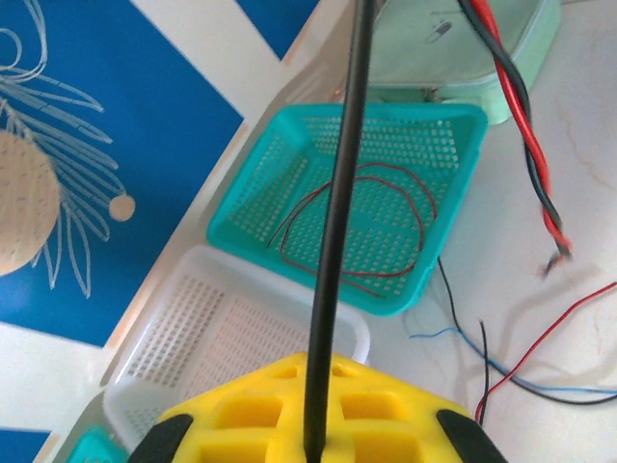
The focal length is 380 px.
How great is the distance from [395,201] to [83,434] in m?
0.542

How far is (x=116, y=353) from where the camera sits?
1.854 ft

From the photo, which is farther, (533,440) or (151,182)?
(151,182)

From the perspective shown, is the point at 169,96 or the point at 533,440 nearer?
the point at 533,440

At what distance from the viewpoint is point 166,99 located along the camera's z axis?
534mm

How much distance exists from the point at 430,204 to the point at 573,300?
20.1cm

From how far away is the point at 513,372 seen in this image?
1.234 feet

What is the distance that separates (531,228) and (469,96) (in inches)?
7.26

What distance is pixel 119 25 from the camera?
469 mm

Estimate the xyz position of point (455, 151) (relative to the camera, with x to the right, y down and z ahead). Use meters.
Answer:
(0.187, -0.101, 0.482)

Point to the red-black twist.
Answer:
(528,145)

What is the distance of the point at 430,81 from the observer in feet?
1.641

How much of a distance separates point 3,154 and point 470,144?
0.514 m

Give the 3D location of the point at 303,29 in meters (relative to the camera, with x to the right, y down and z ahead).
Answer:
(-0.011, -0.363, 0.680)

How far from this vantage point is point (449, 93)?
49.1 cm

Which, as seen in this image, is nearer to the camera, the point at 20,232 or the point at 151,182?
the point at 20,232

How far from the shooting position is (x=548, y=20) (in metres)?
0.492

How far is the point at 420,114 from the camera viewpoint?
0.470 m
